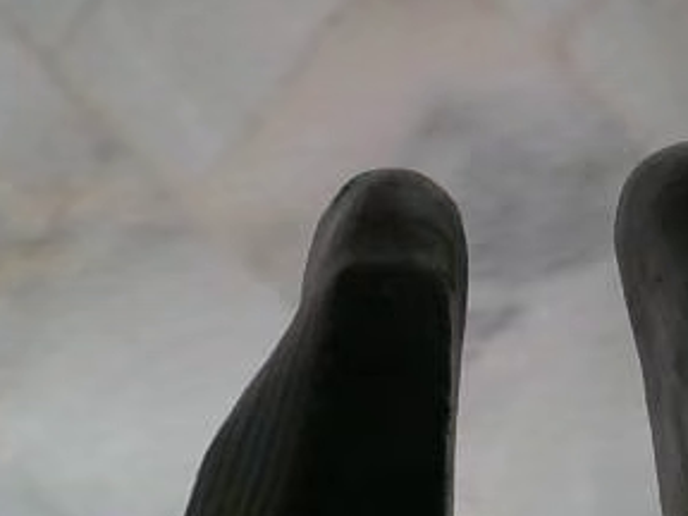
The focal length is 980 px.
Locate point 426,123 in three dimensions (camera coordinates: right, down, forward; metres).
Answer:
(0.056, -0.089, 0.640)

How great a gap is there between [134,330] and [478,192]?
26.5cm

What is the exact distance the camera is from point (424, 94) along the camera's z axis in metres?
0.64

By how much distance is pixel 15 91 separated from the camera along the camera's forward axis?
71.8cm

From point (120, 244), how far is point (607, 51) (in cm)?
36.3

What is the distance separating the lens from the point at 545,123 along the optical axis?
61.9cm

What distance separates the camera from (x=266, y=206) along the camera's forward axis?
0.68m

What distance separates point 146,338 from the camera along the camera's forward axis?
2.354 feet

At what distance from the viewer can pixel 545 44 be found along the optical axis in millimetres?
612

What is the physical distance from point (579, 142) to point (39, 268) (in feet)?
1.29

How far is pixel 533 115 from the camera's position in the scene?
2.035 ft

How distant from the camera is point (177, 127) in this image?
0.69 m

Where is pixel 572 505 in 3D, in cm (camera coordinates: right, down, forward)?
(15.3, 16.4, 64.8)

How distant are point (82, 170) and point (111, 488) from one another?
22.8 cm

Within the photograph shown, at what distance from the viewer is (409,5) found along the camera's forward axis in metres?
0.63

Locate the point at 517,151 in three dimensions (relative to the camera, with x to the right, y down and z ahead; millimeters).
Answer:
(114, -69, 626)
